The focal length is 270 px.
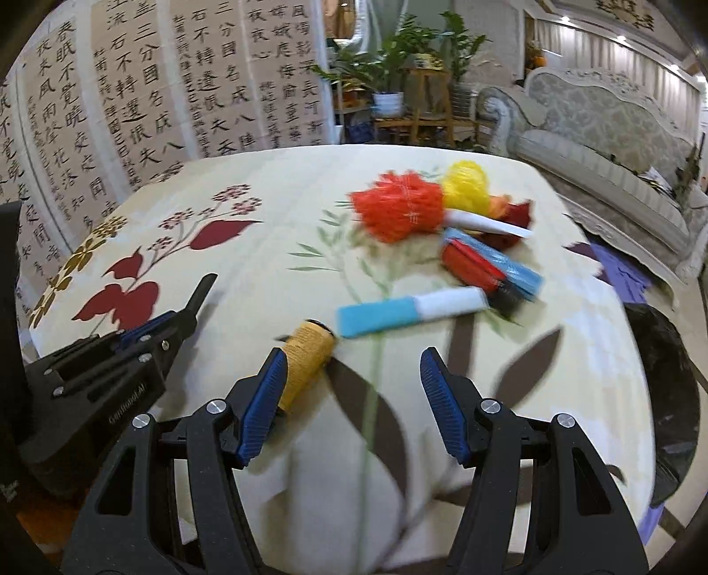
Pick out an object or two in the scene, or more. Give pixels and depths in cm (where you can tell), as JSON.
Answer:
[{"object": "orange foam net", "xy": [401, 206]}, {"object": "orange-yellow can", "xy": [308, 363], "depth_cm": 13.8}, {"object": "blue wrapper", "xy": [513, 266], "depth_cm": 17.5}, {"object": "red can", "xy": [474, 266], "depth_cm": 17.5}, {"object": "black trash bag", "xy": [664, 376]}, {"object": "blue-and-white tube", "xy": [412, 310], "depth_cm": 16.7}]

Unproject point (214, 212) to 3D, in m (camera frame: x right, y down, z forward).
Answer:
(-0.177, -0.093, 0.305)

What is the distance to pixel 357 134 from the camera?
4.764ft

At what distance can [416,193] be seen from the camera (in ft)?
0.67

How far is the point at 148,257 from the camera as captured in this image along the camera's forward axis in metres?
0.25

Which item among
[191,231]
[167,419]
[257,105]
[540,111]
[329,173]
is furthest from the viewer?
[540,111]

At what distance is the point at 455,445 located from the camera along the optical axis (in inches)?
2.68

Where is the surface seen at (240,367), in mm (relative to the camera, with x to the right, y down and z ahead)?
(-71, 51, 154)

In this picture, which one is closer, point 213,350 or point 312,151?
point 213,350

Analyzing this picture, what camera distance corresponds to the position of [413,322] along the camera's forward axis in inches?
6.54

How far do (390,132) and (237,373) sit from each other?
5.555ft

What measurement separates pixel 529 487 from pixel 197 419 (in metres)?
0.15

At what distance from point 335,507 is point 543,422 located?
0.10 meters

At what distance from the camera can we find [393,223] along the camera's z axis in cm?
21.0

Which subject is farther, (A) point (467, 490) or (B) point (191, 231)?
(B) point (191, 231)

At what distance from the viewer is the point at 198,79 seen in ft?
2.12

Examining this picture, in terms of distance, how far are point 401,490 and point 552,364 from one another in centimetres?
11.9

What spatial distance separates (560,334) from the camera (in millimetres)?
149
